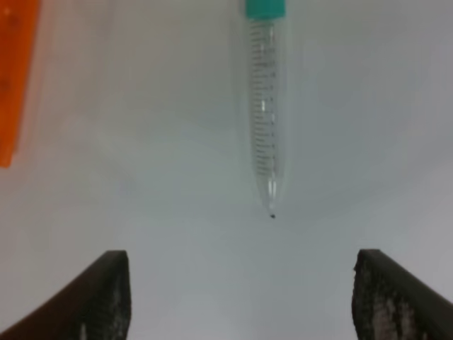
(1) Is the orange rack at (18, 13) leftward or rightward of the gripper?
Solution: My answer: left.
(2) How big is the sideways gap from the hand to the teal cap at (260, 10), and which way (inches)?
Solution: From here, 0.6 in right.
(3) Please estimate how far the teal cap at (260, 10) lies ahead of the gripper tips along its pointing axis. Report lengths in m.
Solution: Still 0.158 m.
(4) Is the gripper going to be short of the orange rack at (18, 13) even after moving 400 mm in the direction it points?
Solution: no
